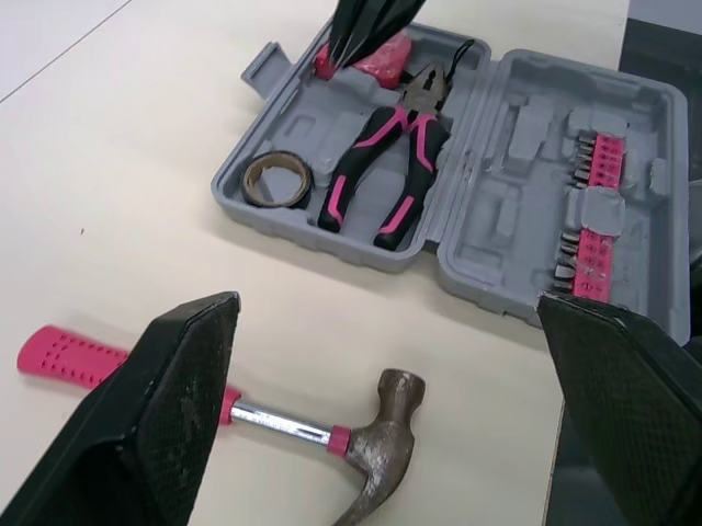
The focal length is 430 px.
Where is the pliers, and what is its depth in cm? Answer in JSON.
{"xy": [415, 115], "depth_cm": 27.7}
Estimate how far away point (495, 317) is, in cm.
22.1
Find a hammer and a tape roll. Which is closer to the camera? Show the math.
Hammer: at (378, 448), depth ≈ 17.4 cm
Tape roll: at (271, 159), depth ≈ 25.3 cm
Comparison: 17.4 < 25.3
Closer: hammer
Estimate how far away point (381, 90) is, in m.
0.29
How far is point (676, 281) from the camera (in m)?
0.21
